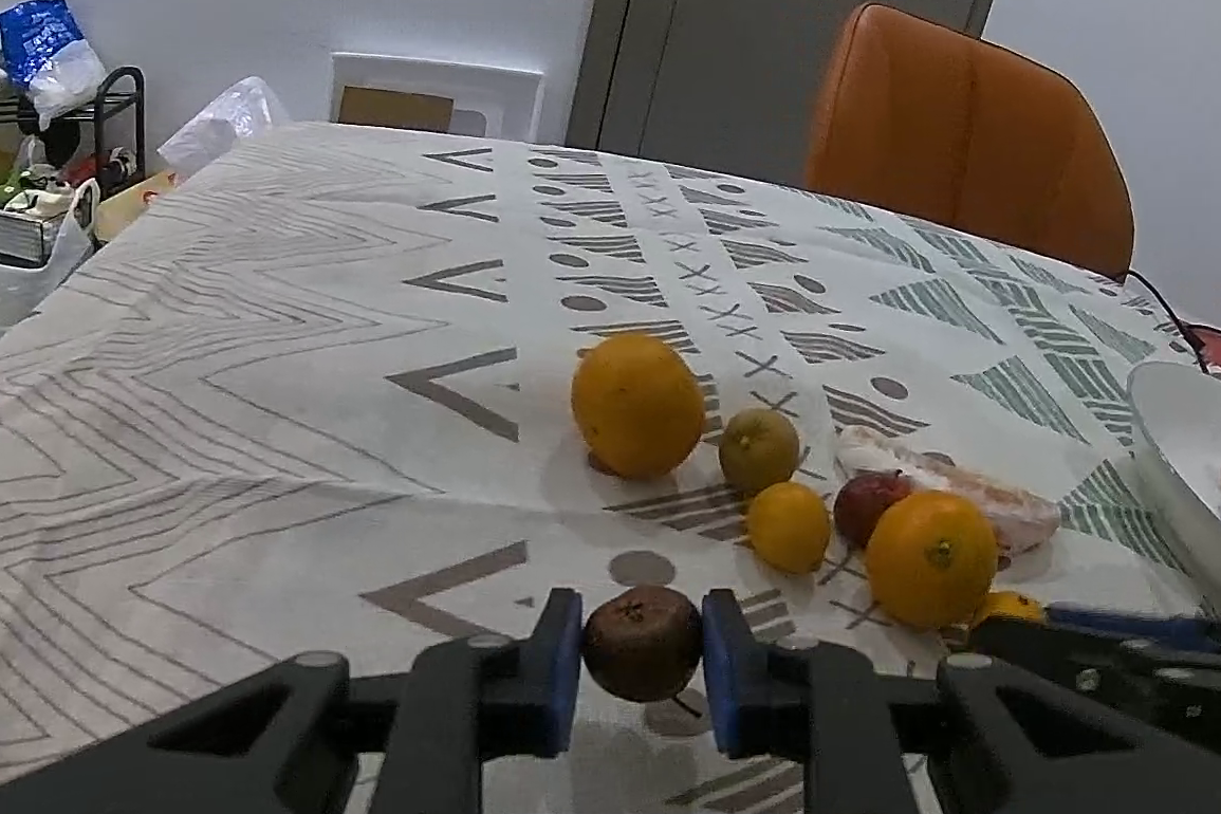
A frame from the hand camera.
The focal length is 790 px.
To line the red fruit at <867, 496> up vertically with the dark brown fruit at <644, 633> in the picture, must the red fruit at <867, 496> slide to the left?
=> Yes
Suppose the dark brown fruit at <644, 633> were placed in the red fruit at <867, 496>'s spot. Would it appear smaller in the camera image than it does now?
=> Yes
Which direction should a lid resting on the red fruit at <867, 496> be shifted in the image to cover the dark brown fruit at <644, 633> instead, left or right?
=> Left
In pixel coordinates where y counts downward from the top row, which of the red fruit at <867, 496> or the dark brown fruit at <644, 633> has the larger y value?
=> The dark brown fruit
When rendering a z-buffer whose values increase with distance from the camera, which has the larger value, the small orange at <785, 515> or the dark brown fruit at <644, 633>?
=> The small orange
